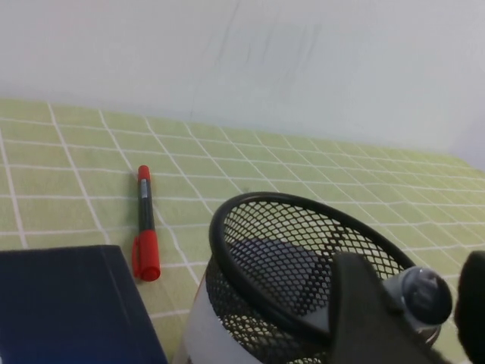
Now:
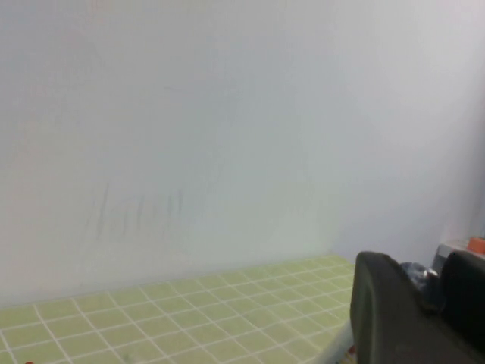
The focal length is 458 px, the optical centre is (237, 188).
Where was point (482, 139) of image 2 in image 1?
out of view
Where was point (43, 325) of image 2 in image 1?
[155, 138]
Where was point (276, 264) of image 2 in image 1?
[394, 148]
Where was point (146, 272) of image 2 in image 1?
[261, 117]
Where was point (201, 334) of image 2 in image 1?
[322, 191]
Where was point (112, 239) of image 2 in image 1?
[236, 65]
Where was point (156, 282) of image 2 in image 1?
[268, 131]
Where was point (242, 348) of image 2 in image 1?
[369, 216]
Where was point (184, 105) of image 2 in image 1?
out of view
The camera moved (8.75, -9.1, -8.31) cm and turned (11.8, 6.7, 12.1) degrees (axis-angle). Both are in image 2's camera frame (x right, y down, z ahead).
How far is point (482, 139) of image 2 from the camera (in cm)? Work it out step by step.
In image 1: out of view, so can't triangulate
Estimated depth ≈ 122.0 cm
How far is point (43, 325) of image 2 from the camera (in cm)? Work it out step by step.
In image 1: (155, 138)
Lens distortion: small
With the camera's turn undone = (155, 138) rotated by (-11.8, -6.7, -12.1) degrees = (99, 257)
Disparity in y = 257 - 325 = -68 px
Pixels from centre = 257 - 188 = 69 px
Depth = (focal length × move down - pixels from centre × move ahead) / disparity = (458 × (-9.1) - 69 × (-8.31)) / (-68) = (-4167.8 - (-573.39)) / (-68) = -3594.41 / (-68) = 52.9 cm
